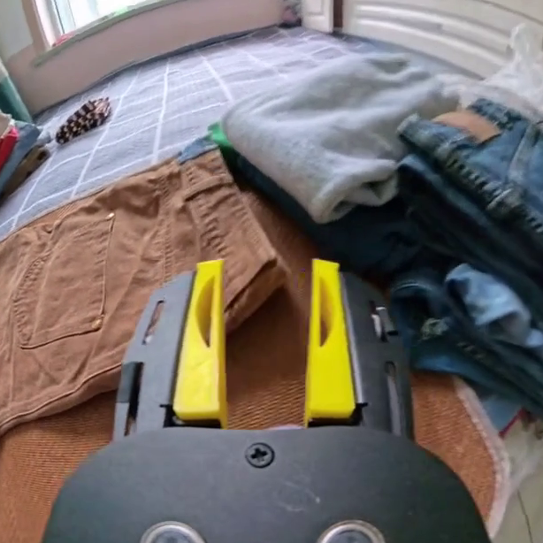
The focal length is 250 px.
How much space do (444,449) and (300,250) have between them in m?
0.329

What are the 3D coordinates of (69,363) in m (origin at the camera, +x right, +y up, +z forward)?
(-0.303, -0.139, 0.286)

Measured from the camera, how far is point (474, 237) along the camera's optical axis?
0.230 metres

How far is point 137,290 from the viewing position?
344 mm

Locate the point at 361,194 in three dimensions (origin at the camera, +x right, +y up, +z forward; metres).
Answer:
(0.107, 0.093, 0.278)

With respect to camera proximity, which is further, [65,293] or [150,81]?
[150,81]

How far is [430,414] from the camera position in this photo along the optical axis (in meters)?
0.232

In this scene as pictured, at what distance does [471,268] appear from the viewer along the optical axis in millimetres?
233

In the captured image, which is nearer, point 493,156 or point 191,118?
point 493,156

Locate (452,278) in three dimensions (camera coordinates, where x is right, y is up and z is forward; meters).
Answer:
(0.194, -0.008, 0.224)

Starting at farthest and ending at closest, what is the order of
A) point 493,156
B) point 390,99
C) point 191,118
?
point 191,118
point 390,99
point 493,156

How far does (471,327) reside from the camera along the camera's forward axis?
0.739 feet

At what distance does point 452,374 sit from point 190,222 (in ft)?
1.438

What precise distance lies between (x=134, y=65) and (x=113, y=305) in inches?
98.21

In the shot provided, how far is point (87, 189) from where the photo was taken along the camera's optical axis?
567 mm

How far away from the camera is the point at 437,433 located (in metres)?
0.217

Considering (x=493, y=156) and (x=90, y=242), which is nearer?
(x=493, y=156)

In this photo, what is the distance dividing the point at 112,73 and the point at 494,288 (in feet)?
9.306

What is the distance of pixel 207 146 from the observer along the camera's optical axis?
458 millimetres

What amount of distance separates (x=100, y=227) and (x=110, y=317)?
0.758ft

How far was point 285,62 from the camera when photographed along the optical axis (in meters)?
1.022

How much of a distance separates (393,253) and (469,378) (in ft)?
0.615

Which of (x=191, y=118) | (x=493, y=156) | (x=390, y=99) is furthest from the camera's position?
(x=191, y=118)
